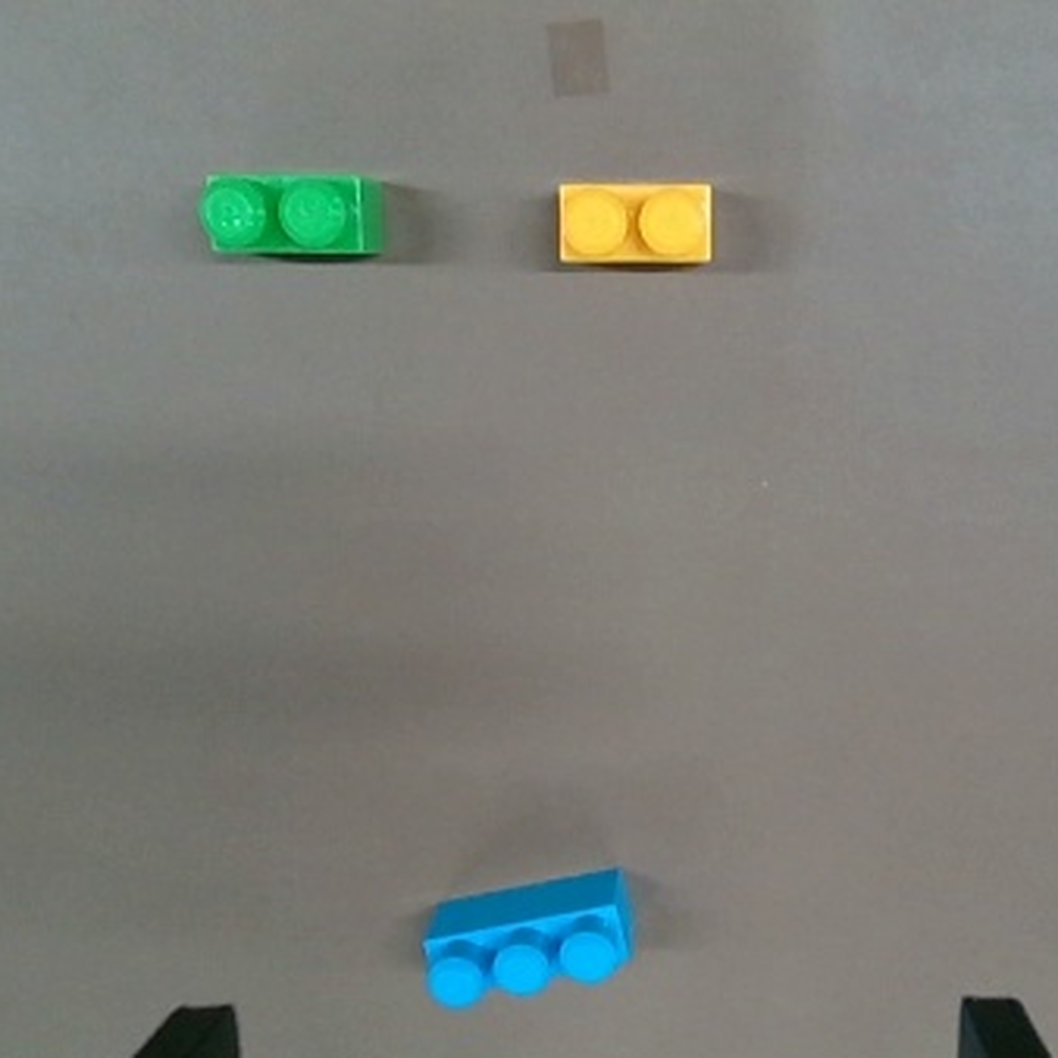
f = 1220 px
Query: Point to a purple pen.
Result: There isn't a purple pen in this view.
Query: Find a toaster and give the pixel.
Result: No toaster in view, so I can't say.
